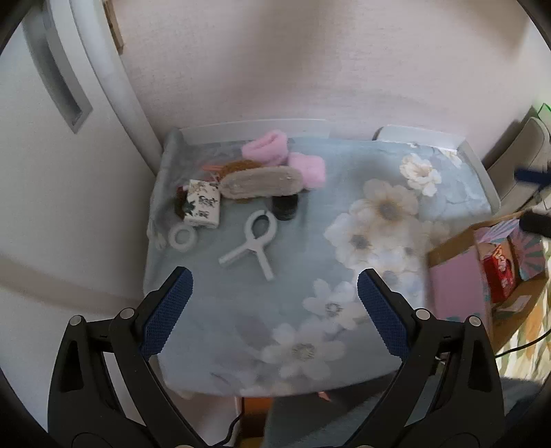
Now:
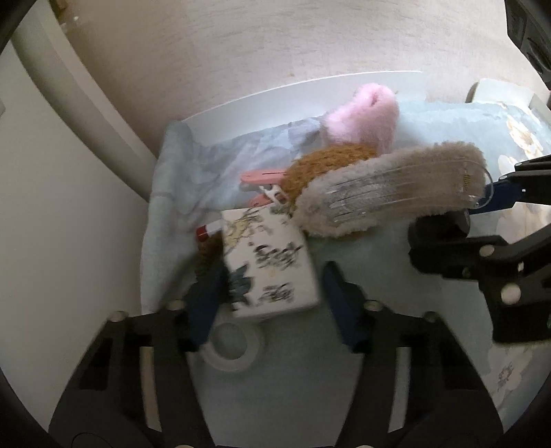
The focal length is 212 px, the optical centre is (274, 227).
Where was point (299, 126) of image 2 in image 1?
[239, 145]
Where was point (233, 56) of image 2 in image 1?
[212, 103]
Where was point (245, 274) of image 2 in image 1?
[192, 204]
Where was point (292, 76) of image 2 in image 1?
[241, 116]
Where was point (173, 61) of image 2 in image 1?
[181, 99]
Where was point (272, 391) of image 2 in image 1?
[194, 265]
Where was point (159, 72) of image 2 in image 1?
[172, 102]
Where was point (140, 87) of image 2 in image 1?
[161, 106]
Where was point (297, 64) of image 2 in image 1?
[244, 112]
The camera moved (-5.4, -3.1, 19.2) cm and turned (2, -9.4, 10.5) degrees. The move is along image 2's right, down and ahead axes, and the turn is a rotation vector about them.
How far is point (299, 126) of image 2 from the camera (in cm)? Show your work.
Match in image 1: (239, 145)
Lens distortion: too large to triangulate
Estimated depth ≈ 21.2 cm
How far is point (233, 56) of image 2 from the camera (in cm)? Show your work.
Match in image 1: (212, 103)
Lens distortion: too large to triangulate
Estimated depth ≈ 14.2 cm
